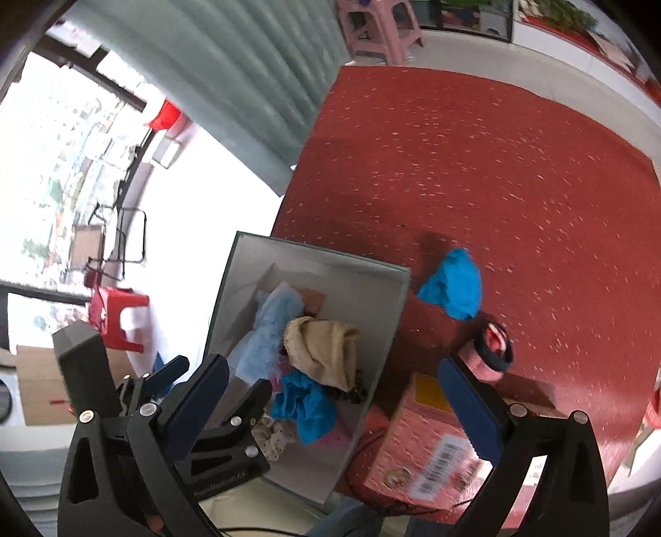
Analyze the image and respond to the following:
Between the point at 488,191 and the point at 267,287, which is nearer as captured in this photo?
the point at 488,191

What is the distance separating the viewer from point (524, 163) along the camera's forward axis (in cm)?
26.5

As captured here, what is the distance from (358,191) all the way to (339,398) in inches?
10.75

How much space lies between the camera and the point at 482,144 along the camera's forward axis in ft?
0.953

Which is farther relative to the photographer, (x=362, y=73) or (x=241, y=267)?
(x=362, y=73)

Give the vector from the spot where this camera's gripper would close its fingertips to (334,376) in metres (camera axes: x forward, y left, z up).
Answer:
(0.107, 0.000, -0.055)

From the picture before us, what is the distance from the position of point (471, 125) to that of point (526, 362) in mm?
351

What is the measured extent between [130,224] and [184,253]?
3.157 feet

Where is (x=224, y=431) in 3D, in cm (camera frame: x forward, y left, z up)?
(13.8, 7.3, -9.9)

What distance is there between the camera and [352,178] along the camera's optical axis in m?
0.351

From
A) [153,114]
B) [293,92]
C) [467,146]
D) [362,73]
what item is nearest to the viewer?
[467,146]

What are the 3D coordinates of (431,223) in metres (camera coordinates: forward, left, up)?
(0.305, -0.127, 0.075)

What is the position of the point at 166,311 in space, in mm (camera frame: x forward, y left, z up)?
(1228, 955, -167)

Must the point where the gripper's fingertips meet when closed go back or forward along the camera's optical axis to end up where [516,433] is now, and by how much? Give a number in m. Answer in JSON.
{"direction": "back", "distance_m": 0.078}

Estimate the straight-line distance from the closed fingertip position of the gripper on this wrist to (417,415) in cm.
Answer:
7.8

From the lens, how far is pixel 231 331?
0.314m

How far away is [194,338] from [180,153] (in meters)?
1.351

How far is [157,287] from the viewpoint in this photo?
4.236ft

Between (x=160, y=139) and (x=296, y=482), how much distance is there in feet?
6.937

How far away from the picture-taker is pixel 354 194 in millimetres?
346

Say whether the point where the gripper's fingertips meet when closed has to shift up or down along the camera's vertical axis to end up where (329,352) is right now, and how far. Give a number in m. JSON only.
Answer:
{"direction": "down", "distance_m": 0.030}

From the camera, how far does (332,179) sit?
1.185 feet

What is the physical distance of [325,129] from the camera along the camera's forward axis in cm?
38.1

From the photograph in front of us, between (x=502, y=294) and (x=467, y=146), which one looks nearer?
(x=502, y=294)

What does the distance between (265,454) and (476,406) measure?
0.980 ft

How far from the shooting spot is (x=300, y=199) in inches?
14.71

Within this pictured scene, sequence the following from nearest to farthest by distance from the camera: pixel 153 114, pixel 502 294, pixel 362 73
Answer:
pixel 502 294
pixel 362 73
pixel 153 114
